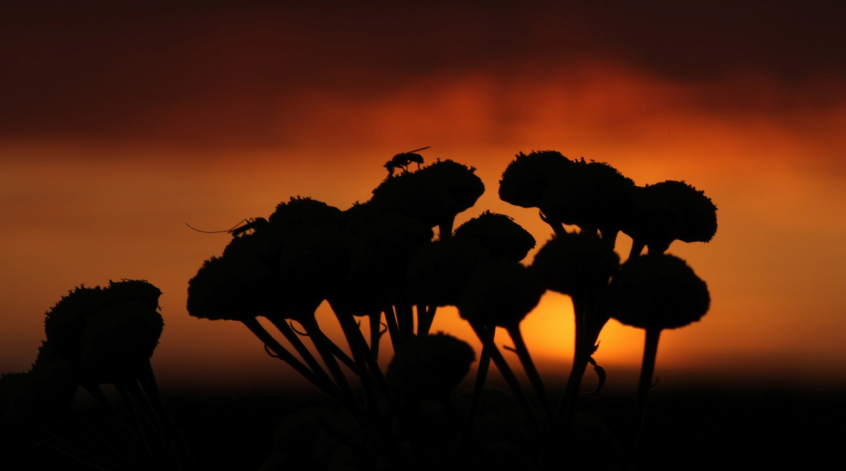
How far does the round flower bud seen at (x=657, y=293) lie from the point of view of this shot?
About 5.7 centimeters.
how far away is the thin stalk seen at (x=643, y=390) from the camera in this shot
The depth is 6.2 centimeters.
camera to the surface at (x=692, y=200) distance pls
Somewhere near 7.5 centimeters.
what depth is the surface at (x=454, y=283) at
I'd estimate 6.4 centimeters.
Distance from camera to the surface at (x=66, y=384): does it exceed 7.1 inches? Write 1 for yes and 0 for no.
0
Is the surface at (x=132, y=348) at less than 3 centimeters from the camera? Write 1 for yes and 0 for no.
0
